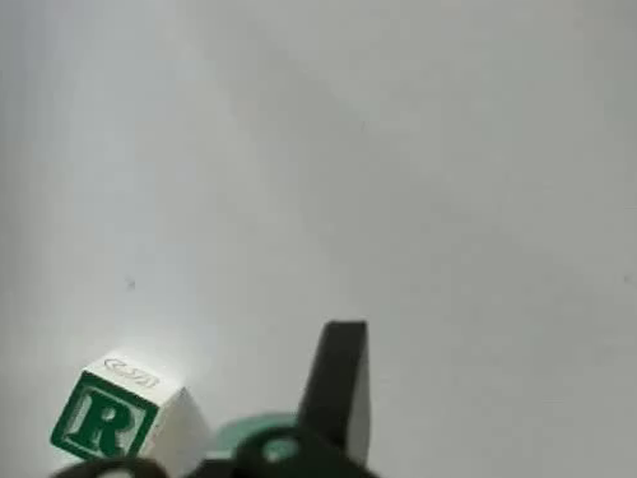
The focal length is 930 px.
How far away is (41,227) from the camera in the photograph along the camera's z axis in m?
0.366

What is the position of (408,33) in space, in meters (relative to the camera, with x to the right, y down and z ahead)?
(0.033, -0.075, 0.340)

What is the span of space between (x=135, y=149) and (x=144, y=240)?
0.034 m

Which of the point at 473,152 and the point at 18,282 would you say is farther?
the point at 18,282

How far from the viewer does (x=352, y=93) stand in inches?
13.59

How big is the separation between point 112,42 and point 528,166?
0.521 ft

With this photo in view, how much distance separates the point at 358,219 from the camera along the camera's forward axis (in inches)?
13.75

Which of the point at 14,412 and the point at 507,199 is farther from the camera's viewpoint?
the point at 14,412

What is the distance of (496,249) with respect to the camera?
1.125 ft

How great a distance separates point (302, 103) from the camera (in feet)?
1.142

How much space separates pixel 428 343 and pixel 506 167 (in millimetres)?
72

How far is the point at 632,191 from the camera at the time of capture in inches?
13.14

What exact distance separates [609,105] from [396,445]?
0.495 ft

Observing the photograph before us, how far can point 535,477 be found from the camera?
349 millimetres

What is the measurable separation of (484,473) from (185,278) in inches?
5.32

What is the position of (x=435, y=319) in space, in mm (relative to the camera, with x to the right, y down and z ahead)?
(44, 30, 349)

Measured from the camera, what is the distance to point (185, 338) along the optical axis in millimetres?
363

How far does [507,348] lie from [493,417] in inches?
1.06

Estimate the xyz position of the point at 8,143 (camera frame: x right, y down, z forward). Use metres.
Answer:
(-0.113, -0.035, 0.365)

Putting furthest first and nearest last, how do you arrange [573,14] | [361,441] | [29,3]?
[29,3]
[573,14]
[361,441]

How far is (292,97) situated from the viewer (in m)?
0.348

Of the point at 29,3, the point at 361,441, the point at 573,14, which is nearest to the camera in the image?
the point at 361,441
